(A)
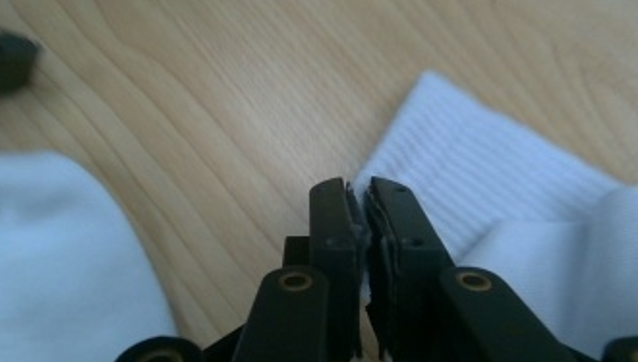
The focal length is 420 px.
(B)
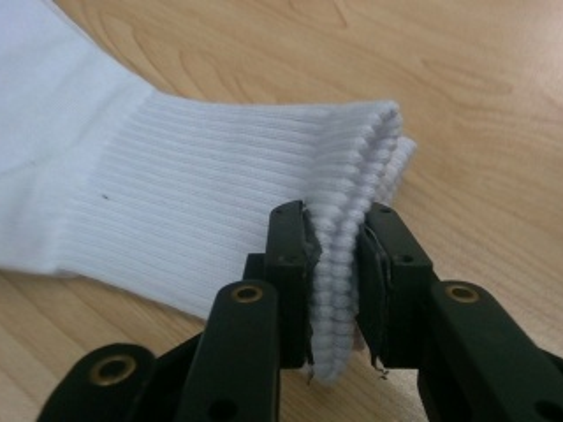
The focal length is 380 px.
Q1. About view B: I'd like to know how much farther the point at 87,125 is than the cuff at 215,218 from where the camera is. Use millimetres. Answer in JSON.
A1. {"estimate_mm": 34}

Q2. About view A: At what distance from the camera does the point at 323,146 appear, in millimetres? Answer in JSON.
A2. {"estimate_mm": 135}

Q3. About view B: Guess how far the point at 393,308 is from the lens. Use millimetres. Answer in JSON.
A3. {"estimate_mm": 74}

